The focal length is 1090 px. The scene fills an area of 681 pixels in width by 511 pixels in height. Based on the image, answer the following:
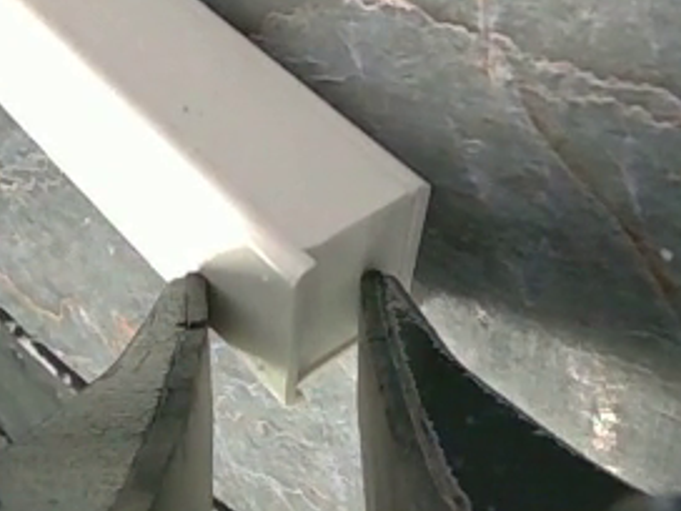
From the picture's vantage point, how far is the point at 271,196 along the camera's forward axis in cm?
13.6

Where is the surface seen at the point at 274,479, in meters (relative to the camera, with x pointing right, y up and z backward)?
(-0.014, -0.047, -0.231)

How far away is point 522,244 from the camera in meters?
0.133

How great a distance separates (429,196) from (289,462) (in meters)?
0.096

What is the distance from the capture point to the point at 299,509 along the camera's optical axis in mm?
227

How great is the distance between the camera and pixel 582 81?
0.371 ft

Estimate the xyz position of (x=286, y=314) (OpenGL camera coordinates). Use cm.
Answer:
(-0.7, -0.7, -13.5)

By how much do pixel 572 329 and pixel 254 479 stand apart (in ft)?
0.404

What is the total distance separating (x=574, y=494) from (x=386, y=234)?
66mm

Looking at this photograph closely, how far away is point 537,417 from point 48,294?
189 millimetres

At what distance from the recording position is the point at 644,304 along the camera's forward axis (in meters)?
0.122

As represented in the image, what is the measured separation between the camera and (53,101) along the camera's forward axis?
6.45 inches

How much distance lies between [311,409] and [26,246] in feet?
0.431

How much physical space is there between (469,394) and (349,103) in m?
0.058

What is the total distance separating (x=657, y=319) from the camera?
4.78 inches

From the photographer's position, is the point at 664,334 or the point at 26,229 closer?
the point at 664,334

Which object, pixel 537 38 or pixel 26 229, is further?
pixel 26 229

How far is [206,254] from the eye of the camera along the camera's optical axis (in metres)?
0.144

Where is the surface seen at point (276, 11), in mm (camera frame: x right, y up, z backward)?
(-9, 34, -150)

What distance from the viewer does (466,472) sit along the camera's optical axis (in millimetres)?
82
